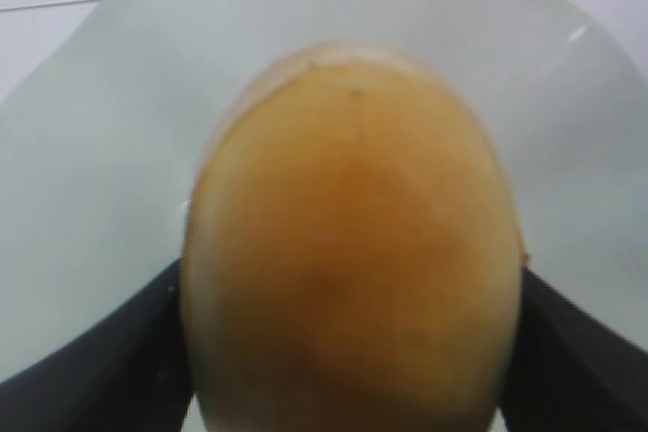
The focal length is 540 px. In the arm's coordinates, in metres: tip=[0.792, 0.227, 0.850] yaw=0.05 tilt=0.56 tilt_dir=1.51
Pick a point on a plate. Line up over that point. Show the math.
Plate: pixel (94, 145)
Going straight down, the gripper lands at: (343, 294)
Offset right in the picture ≈ -0.073 m
Offset up in the picture ≈ 0.042 m
Picture right, in the arm's axes = (cos(yaw), sin(yaw)) = (cos(0.05), sin(0.05)) = (0.999, 0.050)
Picture up, in the arm's axes = (-sin(yaw), cos(yaw)) = (-0.050, 0.999)
Move = offset right × picture right + offset up × picture up = -0.073 × (0.999, 0.050) + 0.042 × (-0.050, 0.999) = (-0.075, 0.038) m
New position = tip + move = (0.792, 0.227) + (-0.075, 0.038) = (0.717, 0.265) m
Length of the move = √((-0.075)² + 0.038²) = 0.084 m
Lined up already (within 0.02 m)? 0.084 ≥ 0.02, so no
